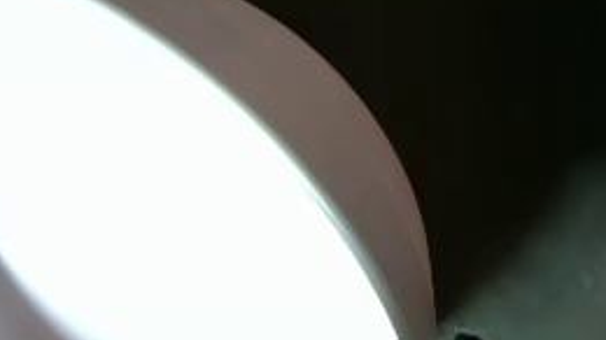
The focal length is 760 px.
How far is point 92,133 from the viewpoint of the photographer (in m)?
0.128

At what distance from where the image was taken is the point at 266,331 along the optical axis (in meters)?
0.135

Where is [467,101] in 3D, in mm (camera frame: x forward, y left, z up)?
(112, -25, 10)

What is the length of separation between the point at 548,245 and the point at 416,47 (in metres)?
0.038

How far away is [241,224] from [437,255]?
32mm

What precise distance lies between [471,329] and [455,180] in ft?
0.092

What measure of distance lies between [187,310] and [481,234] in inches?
2.12

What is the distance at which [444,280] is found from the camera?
126 millimetres

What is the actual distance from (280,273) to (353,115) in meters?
0.034

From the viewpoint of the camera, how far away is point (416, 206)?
0.387ft

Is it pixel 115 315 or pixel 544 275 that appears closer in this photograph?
pixel 544 275

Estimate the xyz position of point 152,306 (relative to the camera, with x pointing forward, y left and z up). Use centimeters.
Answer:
(14.1, 2.6, -2.4)

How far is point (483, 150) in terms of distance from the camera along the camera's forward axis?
11.4cm

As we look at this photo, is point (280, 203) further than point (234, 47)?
Yes

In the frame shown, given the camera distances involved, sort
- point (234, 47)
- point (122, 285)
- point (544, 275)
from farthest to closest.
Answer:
point (122, 285)
point (544, 275)
point (234, 47)

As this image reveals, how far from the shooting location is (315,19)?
4.55 inches

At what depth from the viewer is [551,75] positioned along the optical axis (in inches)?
4.17

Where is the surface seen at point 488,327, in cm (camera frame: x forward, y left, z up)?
(12.7, -3.2, -2.7)

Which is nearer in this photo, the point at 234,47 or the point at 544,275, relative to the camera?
the point at 234,47

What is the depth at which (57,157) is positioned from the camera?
0.133 m

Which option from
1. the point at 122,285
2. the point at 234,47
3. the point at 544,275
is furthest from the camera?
the point at 122,285

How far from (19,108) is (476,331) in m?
0.084

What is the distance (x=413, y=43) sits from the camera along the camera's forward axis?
112 millimetres
